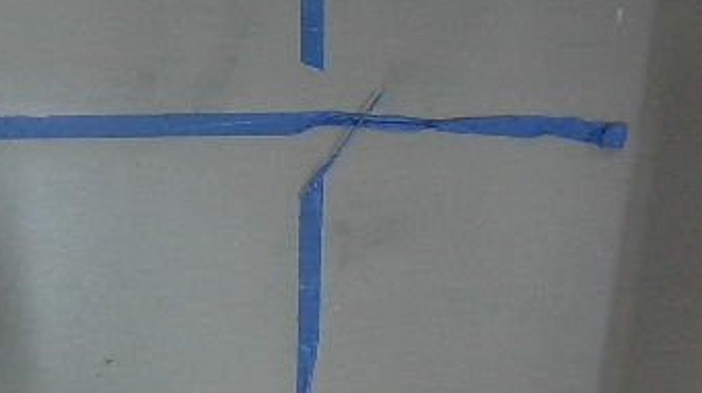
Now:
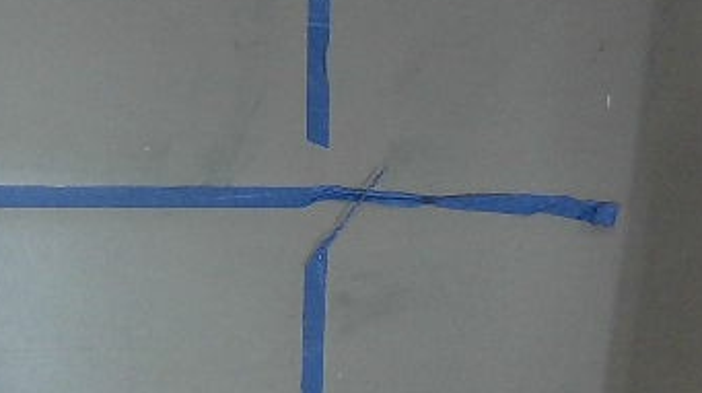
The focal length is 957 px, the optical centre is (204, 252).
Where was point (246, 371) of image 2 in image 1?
[240, 305]
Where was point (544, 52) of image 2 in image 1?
out of view
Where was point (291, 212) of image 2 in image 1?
[285, 139]
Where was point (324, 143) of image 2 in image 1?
[318, 65]
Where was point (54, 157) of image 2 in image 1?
[35, 85]
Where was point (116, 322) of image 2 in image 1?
[105, 256]
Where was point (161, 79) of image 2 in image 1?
out of view
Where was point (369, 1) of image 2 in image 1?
out of view
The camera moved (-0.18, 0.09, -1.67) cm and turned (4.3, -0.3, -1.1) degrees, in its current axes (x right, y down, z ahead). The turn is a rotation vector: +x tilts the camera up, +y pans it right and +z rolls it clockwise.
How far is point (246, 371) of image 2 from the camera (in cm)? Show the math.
Same point in image 1: (240, 305)
Lens distortion: small
With the camera's turn undone = (240, 305) rotated by (-4.3, 0.3, 1.1) degrees = (244, 378)
Shift in y = 378 - 371 = 7 px, too small to triangulate
Depth by eye ≈ 44.3 cm
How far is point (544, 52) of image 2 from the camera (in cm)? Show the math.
Same point in image 1: out of view, so can't triangulate
Depth by eye ≈ 41.7 cm
